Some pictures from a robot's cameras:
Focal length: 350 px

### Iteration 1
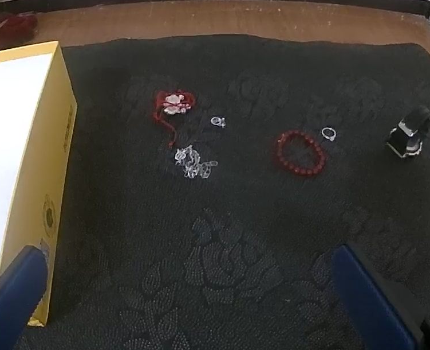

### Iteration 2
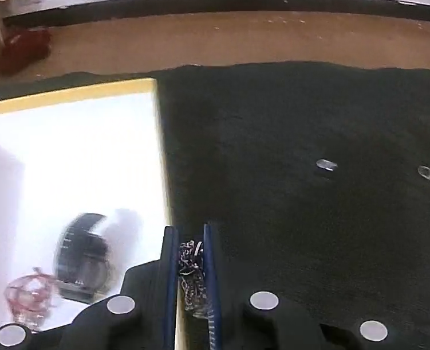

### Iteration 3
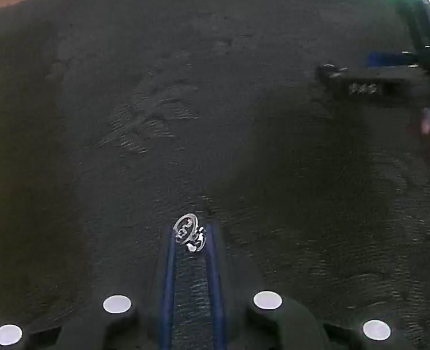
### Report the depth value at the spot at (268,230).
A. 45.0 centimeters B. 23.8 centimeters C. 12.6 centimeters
B

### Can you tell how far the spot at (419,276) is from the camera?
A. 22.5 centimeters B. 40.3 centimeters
A

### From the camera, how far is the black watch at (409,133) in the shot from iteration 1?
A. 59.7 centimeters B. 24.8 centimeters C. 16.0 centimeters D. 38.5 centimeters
D

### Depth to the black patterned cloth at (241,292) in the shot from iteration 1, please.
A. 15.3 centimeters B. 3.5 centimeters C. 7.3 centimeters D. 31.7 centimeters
D

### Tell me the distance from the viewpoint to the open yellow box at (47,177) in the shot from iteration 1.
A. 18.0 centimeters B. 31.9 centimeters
B

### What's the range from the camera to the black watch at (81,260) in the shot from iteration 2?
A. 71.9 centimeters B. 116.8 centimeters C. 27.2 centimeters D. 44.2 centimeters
C

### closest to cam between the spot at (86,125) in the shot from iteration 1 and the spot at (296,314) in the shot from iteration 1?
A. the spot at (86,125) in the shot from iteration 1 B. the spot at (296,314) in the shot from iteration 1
B

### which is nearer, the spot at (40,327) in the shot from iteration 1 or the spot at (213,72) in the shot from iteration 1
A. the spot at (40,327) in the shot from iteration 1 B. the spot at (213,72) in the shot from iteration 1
A

